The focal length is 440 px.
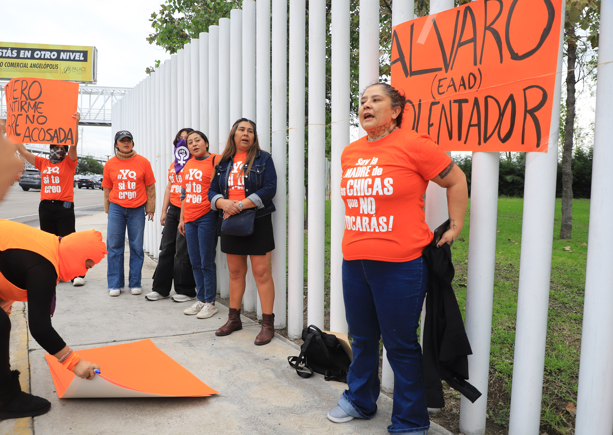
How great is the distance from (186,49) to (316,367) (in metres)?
5.06

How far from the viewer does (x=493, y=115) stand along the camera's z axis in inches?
92.7

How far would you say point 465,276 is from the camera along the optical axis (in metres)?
5.88

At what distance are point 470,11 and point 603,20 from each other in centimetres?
68

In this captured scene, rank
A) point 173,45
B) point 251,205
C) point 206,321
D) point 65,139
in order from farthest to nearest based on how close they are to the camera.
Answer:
1. point 173,45
2. point 65,139
3. point 206,321
4. point 251,205

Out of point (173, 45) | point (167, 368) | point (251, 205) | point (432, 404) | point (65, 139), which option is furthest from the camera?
point (173, 45)

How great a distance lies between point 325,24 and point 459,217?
7.29 feet

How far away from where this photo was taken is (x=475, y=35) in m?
2.41

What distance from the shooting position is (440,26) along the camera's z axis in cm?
257

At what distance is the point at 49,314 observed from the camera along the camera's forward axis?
2426mm

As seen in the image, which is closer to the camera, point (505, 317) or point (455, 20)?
point (455, 20)

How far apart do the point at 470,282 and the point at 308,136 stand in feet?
6.45

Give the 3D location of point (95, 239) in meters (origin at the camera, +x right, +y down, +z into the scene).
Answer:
(-1.26, 0.13, 2.61)

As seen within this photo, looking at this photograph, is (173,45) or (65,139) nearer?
(65,139)

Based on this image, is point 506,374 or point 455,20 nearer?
point 455,20

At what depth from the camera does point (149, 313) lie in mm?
4699

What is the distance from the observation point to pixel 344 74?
3.47 metres

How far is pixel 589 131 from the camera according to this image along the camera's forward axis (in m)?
23.0

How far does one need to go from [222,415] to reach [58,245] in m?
1.41

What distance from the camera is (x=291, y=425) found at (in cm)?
254

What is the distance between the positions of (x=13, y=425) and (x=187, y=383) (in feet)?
3.18

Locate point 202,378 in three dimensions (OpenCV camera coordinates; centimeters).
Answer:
(-74, 115, 310)

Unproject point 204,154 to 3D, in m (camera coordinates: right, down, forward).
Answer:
(-1.13, -0.69, 4.78)
